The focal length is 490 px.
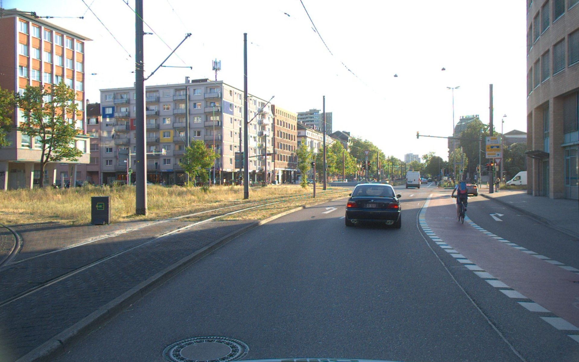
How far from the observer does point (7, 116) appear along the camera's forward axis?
54.8 metres

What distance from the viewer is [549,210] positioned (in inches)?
929

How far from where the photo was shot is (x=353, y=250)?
1096 centimetres

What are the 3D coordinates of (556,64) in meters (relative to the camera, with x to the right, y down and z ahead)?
(18.46, -7.62, 34.31)

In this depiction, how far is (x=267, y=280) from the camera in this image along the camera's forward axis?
7.49 metres

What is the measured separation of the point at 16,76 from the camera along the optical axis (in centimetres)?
6391

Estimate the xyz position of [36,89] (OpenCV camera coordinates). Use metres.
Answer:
(-35.32, -11.63, 66.83)

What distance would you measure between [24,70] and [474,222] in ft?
213

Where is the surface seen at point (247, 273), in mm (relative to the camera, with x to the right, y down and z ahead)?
(-778, 1496, 8038)

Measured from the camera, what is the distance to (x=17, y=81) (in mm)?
63895

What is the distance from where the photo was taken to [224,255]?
996 centimetres

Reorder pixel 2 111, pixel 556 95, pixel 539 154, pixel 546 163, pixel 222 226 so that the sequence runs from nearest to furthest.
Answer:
pixel 222 226, pixel 556 95, pixel 539 154, pixel 546 163, pixel 2 111

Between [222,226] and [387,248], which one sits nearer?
[387,248]

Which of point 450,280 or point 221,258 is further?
point 221,258

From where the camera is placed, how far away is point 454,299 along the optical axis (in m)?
6.47

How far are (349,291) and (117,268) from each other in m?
4.12

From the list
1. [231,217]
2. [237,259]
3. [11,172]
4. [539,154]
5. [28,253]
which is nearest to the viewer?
[237,259]

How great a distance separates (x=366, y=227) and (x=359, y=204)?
1.36 m

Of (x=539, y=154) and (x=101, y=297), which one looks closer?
(x=101, y=297)

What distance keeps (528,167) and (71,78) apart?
208 feet

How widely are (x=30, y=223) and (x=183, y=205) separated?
33.7 feet

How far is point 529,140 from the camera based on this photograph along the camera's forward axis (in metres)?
44.8

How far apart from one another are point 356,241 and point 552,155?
28099 mm
